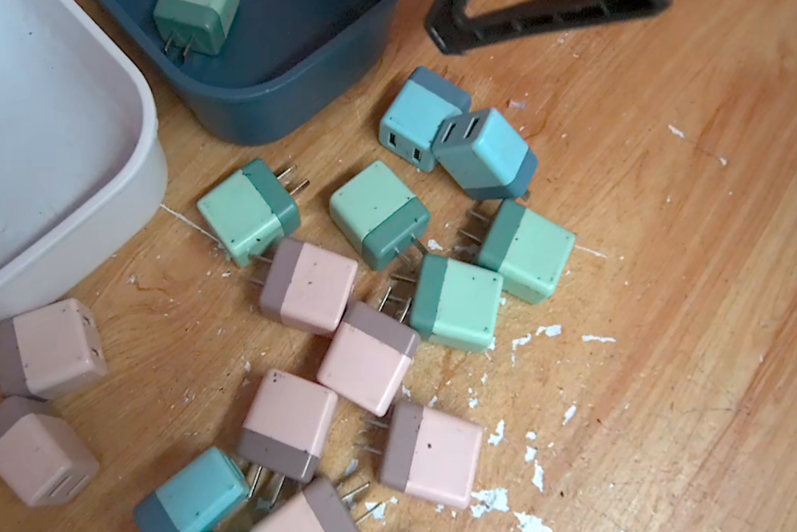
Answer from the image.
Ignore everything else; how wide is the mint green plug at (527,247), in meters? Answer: Best guess: 0.046 m.
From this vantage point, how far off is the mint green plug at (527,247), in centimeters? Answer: Looks like 29.7 cm.
